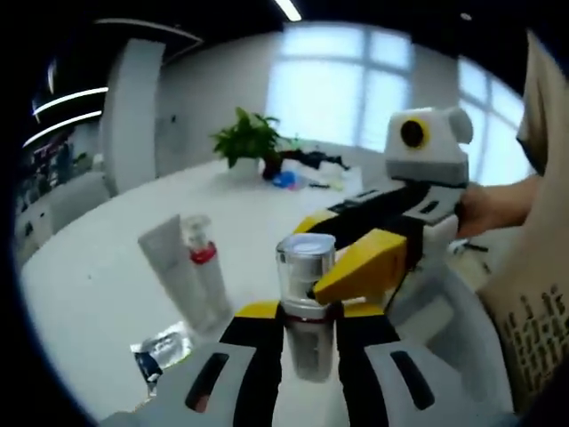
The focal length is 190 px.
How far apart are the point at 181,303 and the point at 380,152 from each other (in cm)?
224.8

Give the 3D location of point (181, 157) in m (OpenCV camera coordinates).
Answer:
(-1.938, -0.989, 2.458)

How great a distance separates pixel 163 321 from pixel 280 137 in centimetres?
92.4

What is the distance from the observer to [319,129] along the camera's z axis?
6.588ft

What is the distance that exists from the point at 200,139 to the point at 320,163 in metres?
2.067

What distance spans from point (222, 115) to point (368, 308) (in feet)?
8.916

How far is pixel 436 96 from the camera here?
1447 millimetres

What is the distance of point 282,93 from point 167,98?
2.100 meters

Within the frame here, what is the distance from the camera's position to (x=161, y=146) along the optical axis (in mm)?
2422

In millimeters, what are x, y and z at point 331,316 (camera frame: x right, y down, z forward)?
(15, 50, 87)

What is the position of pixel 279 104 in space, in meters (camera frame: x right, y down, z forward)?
(-0.276, -1.366, 1.955)

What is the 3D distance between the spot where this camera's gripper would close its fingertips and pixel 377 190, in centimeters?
10.3

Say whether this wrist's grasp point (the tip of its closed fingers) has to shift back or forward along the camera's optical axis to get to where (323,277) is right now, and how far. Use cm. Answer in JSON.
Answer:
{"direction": "back", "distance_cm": 4.0}

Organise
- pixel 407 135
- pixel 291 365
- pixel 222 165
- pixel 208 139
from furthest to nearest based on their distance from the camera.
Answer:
pixel 208 139 > pixel 222 165 > pixel 291 365 > pixel 407 135

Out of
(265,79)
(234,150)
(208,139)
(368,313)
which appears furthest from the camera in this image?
(208,139)

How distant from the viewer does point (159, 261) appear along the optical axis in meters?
0.147

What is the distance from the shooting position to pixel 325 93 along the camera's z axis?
180.7 centimetres

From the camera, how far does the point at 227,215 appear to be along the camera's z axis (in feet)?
1.910

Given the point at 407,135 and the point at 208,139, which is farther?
the point at 208,139

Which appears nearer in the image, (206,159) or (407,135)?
(407,135)

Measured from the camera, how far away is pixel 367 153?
200.4 centimetres

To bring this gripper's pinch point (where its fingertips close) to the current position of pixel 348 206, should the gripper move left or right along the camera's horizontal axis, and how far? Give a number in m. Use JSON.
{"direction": "right", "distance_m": 0.035}

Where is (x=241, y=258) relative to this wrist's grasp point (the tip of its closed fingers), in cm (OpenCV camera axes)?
(-13.7, 4.0, 28.5)

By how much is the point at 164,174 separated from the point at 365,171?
326.1cm

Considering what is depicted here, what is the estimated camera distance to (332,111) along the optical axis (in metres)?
1.887

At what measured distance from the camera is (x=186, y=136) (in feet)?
7.548

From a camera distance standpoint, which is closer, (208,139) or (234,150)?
(234,150)
